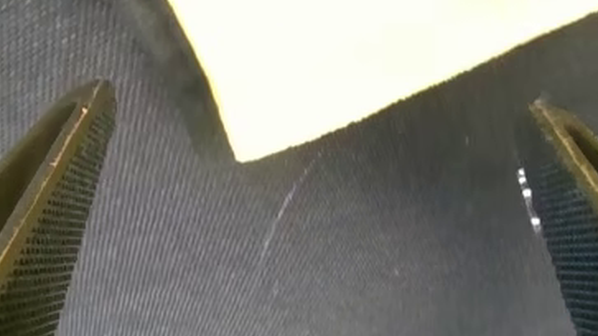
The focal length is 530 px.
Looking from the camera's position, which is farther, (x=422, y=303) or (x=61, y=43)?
(x=422, y=303)

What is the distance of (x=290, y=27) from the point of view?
126 mm

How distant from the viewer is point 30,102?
0.146 meters

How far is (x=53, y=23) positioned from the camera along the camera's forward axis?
0.133m

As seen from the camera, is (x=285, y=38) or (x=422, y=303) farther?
(x=422, y=303)

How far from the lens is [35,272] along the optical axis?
8.2 cm

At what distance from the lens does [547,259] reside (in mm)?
197

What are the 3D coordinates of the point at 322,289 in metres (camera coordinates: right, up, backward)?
(0.008, -0.045, -0.201)

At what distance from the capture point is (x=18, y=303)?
0.077 meters

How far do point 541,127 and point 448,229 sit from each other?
7.8 centimetres

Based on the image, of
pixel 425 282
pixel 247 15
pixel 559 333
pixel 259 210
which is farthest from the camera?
pixel 559 333

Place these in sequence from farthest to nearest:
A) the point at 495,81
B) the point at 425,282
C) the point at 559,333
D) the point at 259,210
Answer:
the point at 559,333 → the point at 425,282 → the point at 259,210 → the point at 495,81

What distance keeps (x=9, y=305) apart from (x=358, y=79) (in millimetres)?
91

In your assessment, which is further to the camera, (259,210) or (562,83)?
(259,210)

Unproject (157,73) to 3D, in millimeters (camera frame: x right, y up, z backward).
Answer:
(-39, 26, -143)

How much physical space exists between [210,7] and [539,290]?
163 millimetres

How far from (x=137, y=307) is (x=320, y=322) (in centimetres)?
7.2

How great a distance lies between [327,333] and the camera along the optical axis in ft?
0.716

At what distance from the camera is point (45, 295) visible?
0.088m

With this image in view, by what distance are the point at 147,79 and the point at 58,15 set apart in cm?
2.8

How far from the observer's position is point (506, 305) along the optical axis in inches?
8.33

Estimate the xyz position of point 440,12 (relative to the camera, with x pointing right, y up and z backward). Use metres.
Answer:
(0.032, 0.036, -0.124)

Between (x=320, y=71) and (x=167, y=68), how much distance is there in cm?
4.3
